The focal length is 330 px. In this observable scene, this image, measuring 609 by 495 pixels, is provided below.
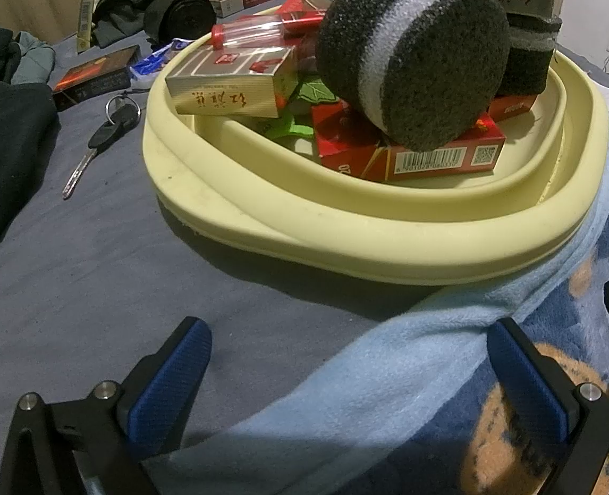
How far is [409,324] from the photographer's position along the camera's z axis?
8.7 centimetres

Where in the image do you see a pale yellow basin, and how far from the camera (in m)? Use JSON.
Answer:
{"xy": [378, 240], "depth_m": 0.083}

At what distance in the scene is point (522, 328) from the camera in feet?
0.297

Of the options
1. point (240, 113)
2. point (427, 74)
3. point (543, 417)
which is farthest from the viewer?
point (240, 113)

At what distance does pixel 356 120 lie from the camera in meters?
0.124

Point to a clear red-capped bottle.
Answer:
(250, 32)

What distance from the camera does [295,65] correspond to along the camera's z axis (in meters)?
0.135

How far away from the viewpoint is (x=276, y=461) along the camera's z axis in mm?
73

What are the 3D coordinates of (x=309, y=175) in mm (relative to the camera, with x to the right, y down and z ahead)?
(1, -25, 110)

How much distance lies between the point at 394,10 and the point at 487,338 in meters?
0.102

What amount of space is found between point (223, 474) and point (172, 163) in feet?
0.342

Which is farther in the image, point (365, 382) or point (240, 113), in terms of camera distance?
point (240, 113)

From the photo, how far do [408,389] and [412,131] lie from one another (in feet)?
0.253

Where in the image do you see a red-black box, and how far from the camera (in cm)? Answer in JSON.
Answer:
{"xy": [96, 77], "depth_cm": 21.7}

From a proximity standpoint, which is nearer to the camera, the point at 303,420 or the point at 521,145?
the point at 303,420

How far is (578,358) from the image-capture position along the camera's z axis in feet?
0.261

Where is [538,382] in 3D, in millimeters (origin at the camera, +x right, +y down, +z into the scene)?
(57, 35, 61)

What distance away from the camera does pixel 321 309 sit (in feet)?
0.353

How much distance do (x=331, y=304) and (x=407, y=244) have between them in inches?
1.47

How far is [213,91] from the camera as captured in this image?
0.414 feet
